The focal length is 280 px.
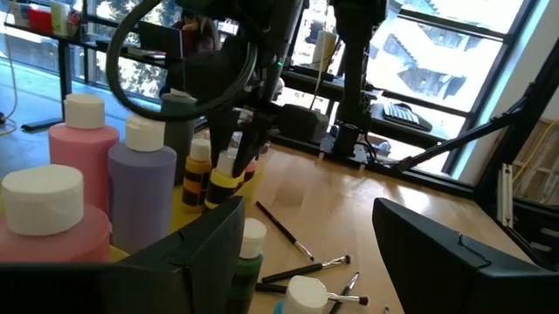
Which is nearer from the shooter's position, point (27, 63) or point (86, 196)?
point (86, 196)

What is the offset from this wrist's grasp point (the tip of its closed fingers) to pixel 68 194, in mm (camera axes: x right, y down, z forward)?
(-105, -4, 14)

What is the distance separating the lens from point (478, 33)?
293.0 cm

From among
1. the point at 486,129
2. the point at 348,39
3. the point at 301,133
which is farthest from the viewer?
the point at 486,129

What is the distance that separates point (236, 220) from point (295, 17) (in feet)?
0.83

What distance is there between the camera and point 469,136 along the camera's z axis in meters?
0.66

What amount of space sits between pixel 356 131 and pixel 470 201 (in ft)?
1.10

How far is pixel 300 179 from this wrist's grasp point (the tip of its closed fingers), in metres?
0.48

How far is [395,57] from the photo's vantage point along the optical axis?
10.428 feet

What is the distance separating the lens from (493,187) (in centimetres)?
67.6

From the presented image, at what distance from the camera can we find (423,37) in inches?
120.45

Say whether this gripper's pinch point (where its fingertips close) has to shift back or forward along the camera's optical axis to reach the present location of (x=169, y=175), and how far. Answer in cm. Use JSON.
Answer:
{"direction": "forward", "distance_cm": 11.9}

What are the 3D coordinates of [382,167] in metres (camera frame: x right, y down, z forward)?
(0.259, 0.021, 0.733)

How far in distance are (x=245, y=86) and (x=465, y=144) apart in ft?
2.07

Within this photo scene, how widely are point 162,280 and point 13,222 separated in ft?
0.38

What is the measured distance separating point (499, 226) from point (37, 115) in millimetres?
3324

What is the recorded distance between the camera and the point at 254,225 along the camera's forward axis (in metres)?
0.23

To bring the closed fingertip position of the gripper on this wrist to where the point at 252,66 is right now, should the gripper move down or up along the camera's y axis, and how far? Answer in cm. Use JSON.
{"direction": "up", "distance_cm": 10.1}

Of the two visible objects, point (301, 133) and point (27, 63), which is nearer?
point (301, 133)

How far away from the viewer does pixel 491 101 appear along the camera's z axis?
297.1 cm

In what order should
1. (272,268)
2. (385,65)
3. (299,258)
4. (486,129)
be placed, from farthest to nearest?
(385,65)
(486,129)
(299,258)
(272,268)

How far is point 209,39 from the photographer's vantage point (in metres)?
2.41

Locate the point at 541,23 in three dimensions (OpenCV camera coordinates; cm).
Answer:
(240.2, -126.6, 259.5)

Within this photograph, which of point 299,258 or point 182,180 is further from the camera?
point 182,180

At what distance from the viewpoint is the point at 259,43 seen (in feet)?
0.89

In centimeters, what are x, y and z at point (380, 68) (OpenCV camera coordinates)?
(113.1, -105.5, 324.4)

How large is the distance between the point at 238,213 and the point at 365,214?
458 millimetres
